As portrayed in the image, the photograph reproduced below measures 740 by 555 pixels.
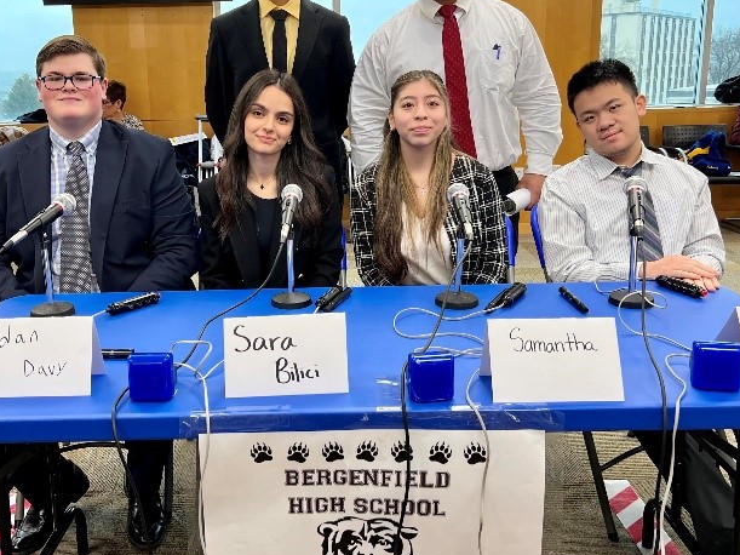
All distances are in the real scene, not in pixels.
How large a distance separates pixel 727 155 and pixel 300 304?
19.3 ft

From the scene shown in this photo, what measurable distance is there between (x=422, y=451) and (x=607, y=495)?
119 cm

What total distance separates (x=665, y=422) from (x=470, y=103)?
5.74ft

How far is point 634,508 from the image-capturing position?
2113 millimetres

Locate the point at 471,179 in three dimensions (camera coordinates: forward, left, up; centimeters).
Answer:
(201, -29, 28)

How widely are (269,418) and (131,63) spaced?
5679mm

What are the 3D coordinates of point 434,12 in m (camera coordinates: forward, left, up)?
(2.57, -0.24, 1.00)

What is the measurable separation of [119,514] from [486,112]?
1.90 m

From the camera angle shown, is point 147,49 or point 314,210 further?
point 147,49

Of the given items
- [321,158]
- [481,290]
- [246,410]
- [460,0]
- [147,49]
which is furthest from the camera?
[147,49]

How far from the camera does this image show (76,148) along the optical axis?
189 centimetres

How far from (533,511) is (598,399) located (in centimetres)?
21

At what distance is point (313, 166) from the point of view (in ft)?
6.70

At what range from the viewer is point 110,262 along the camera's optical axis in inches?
74.9

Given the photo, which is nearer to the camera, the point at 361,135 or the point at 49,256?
the point at 49,256

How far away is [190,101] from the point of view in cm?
612

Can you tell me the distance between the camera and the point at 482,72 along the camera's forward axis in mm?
2602

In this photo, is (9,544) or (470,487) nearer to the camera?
(470,487)

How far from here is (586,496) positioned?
217cm

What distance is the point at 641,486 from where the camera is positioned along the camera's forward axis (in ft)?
7.32

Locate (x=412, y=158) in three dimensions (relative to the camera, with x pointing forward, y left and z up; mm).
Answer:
(2007, -123, 350)

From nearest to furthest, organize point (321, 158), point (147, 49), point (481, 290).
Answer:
point (481, 290), point (321, 158), point (147, 49)

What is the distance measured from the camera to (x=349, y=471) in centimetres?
113
